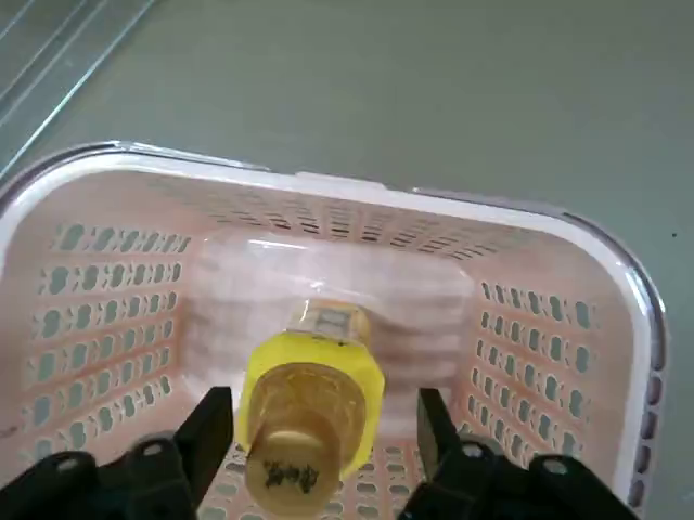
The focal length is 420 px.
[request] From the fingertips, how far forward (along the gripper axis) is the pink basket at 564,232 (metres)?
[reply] Around 0.031 m forward.
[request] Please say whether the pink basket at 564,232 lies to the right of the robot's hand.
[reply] Yes
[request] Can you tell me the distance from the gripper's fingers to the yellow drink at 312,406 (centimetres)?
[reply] Around 1.1 cm, I'd say.
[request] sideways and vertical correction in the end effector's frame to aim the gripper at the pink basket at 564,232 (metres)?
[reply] It's 0.099 m right and 0.062 m up in the gripper's frame.
